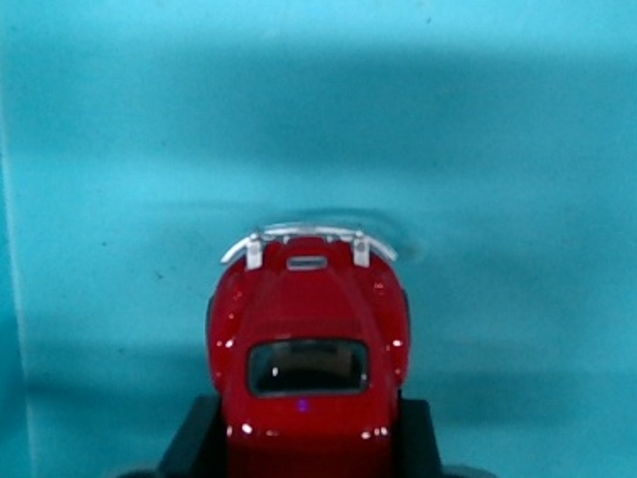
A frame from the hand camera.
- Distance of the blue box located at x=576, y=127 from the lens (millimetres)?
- Approximately 167mm.
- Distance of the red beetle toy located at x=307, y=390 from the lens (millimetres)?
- Approximately 131mm.
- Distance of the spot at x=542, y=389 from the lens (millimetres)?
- Approximately 197mm.
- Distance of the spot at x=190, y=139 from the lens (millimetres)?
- Approximately 170mm.
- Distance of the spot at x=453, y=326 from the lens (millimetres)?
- Approximately 189mm.
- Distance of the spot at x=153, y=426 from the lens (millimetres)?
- Approximately 204mm.
